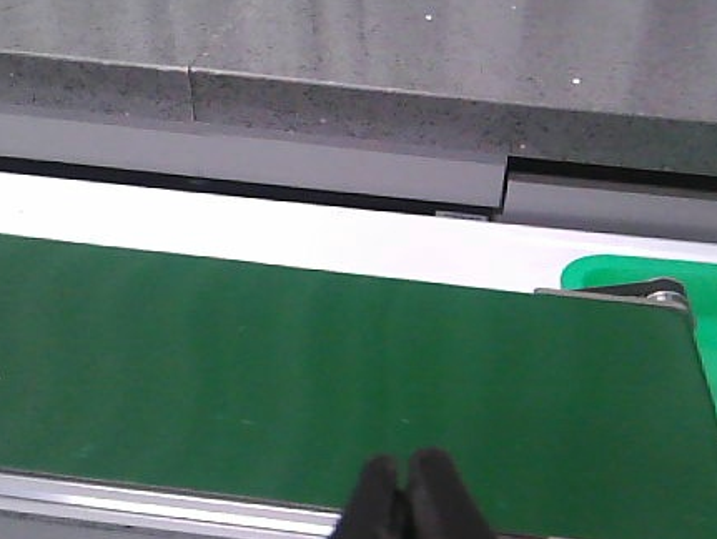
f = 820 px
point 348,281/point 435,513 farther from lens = Point 348,281.
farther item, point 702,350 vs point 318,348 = Point 702,350.
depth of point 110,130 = 60.7 centimeters.
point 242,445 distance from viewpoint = 32.0 centimeters.
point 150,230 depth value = 57.6 centimeters.
